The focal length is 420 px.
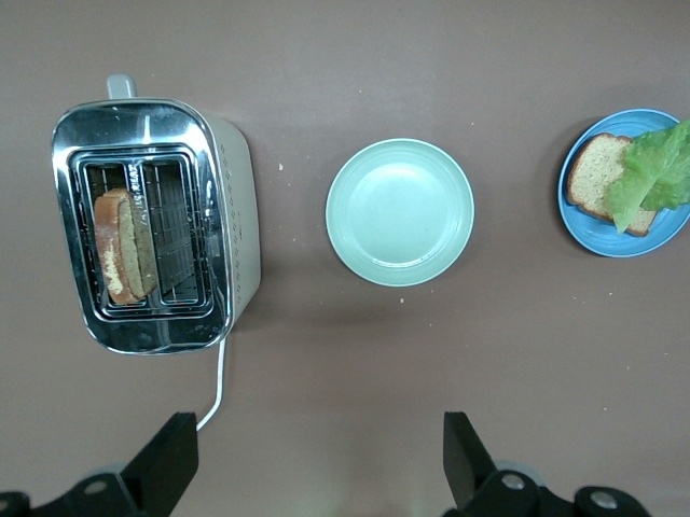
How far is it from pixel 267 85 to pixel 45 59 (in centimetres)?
28.3

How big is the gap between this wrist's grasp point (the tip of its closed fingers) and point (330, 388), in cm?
49.5

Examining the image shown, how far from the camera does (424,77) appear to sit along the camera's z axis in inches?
21.49

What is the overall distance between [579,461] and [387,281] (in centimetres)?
45.4

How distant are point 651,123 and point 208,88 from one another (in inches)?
23.39

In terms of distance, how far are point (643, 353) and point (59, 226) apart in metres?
0.882

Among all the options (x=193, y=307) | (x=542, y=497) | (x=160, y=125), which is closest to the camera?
(x=542, y=497)

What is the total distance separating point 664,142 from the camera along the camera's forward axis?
0.541 m

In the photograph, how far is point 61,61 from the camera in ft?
1.737

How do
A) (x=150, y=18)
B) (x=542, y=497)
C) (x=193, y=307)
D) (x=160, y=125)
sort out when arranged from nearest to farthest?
(x=542, y=497), (x=160, y=125), (x=193, y=307), (x=150, y=18)

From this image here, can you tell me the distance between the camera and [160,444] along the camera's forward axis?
0.410 feet

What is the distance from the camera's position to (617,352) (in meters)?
0.641

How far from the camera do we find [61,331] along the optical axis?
2.000 feet

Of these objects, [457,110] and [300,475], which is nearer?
[457,110]

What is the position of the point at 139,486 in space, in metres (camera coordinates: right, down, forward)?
(-0.056, 0.060, 0.112)

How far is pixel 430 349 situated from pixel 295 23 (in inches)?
19.19

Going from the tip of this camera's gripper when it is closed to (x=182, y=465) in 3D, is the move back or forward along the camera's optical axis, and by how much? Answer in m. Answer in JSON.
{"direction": "back", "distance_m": 0.027}

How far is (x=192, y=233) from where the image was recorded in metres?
0.400

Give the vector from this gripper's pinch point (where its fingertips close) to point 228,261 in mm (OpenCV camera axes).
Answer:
(-108, -64, 247)

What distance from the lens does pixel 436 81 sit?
21.55 inches

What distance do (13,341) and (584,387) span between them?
0.871 metres

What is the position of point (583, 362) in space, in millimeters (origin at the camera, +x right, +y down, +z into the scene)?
(365, 154, 643)

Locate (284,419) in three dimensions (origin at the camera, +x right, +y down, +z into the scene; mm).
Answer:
(-101, 245, 651)

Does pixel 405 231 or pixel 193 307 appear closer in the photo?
pixel 193 307

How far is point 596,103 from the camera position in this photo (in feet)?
1.839

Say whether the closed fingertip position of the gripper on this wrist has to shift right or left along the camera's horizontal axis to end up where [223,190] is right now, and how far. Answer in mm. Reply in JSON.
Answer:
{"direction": "left", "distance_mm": 110}

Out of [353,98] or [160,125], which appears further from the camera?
[353,98]
